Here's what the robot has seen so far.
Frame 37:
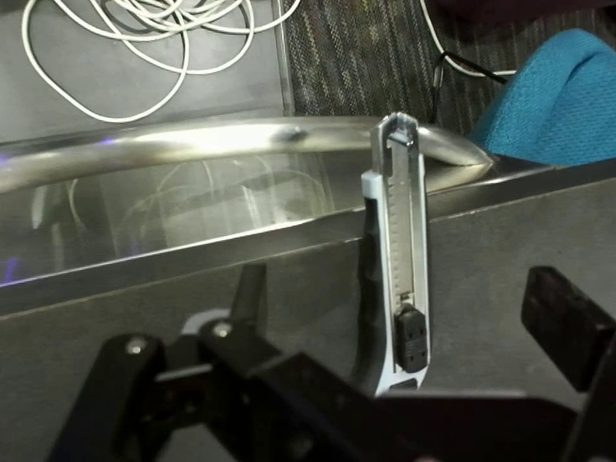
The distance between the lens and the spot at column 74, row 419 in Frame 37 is 8.5 cm.
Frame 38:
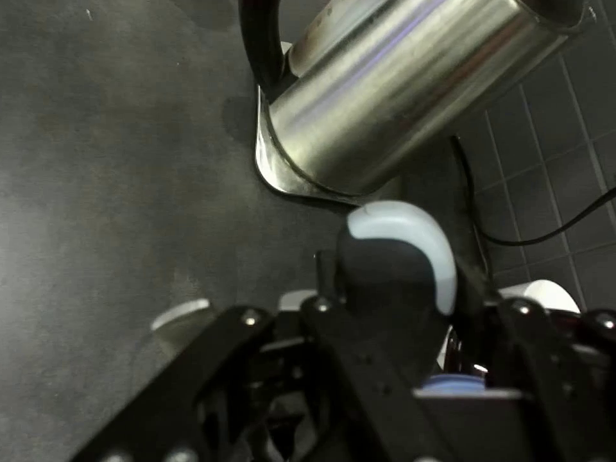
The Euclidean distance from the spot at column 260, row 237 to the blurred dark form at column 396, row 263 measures 26.7 cm.
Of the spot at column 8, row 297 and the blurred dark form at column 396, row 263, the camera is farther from the spot at column 8, row 297.
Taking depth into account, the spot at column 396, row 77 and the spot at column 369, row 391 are 27.3 cm apart.
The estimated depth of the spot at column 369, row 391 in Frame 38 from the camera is 8.6 cm.
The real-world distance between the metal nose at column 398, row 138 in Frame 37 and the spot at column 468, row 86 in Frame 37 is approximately 116.7 cm.
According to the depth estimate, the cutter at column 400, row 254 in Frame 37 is 24.0 cm from the camera.
